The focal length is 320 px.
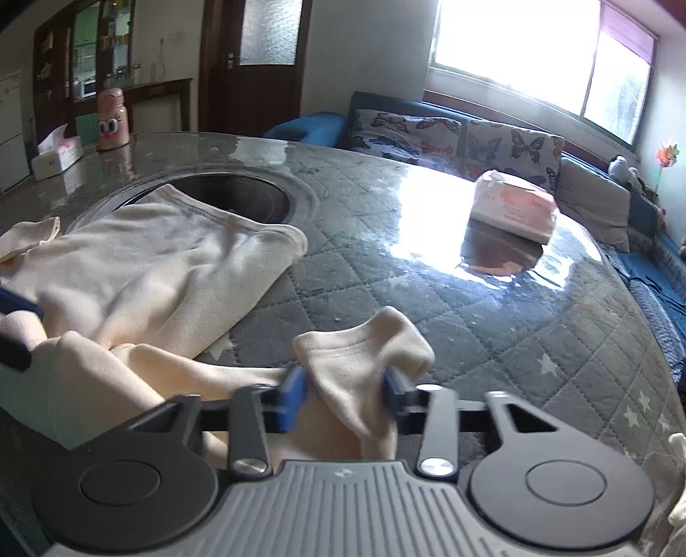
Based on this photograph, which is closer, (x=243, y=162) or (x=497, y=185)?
(x=497, y=185)

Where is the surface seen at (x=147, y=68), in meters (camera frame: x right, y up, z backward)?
(-1.622, 1.888, -1.735)

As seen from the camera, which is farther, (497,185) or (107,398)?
(497,185)

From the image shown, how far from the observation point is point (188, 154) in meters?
0.489

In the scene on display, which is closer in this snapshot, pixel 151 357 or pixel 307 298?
pixel 151 357

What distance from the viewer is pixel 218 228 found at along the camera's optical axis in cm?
29.7

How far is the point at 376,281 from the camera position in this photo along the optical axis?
0.261 meters

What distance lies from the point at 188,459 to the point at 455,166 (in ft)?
5.942

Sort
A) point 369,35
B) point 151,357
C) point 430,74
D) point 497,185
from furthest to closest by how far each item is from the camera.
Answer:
point 430,74
point 369,35
point 497,185
point 151,357

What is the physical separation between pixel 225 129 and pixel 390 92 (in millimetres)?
1326

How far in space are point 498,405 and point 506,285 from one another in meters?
0.239

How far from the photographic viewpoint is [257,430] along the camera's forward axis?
7.1 cm

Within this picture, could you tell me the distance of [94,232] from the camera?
0.879 feet

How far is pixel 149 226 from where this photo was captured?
0.953ft

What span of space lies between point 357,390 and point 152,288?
16.2 cm

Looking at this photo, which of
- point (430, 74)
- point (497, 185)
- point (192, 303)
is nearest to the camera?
point (192, 303)

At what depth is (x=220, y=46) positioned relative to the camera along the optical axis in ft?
5.744

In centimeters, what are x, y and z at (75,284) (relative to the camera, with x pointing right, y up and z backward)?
(-23.1, 1.0, -20.1)

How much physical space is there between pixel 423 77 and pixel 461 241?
179.2cm

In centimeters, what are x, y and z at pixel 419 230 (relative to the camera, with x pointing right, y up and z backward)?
(8.4, 7.4, -34.2)

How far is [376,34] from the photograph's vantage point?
143.8 centimetres

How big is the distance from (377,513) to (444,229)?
349 millimetres

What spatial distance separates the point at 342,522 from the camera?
0.040 m
